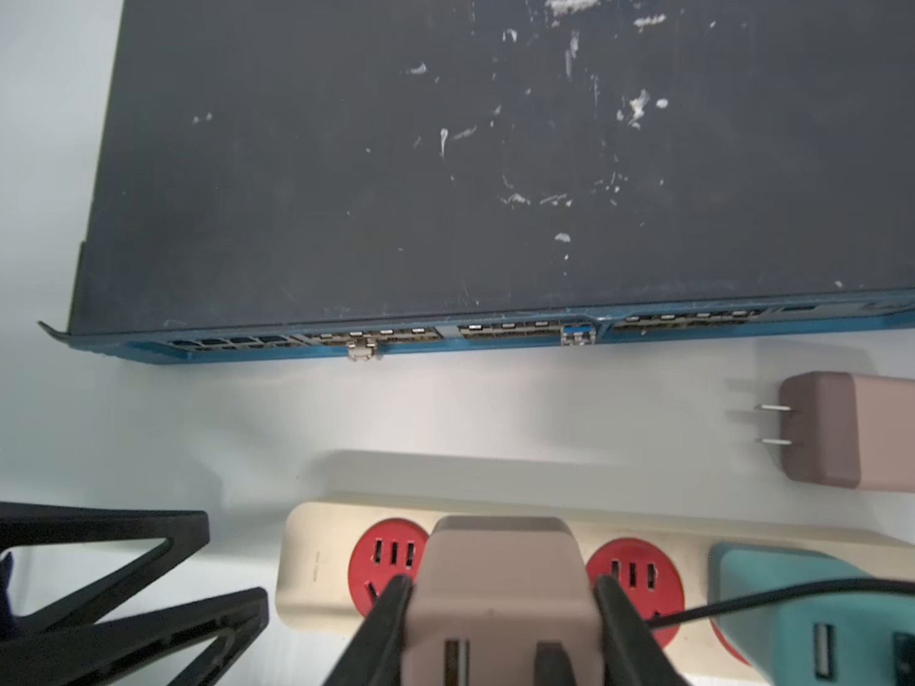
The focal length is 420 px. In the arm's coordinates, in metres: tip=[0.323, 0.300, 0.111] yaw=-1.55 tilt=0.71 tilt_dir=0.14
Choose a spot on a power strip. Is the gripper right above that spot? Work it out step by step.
Power strip: at (327, 525)
Spot straight below the gripper: (503, 596)
Error right in the picture ≈ -0.078 m
Error up in the picture ≈ 0.006 m
Picture right, in the arm's axes = (cos(yaw), sin(yaw)) = (cos(-1.55), sin(-1.55)) = (0.021, -1.000)
Picture up, in the arm's axes = (-sin(yaw), cos(yaw)) = (1.000, 0.021)
Move = error right × picture right + error up × picture up = -0.078 × (0.021, -1.000) + 0.006 × (1.000, 0.021) = (0.004, 0.078) m
New position = tip + move = (0.323, 0.300) + (0.004, 0.078) = (0.327, 0.378) m
Distance to move = √(0.004² + 0.078²) = 0.078 m
Lined up (within 0.02 m)? 0.078 ≥ 0.02, so no
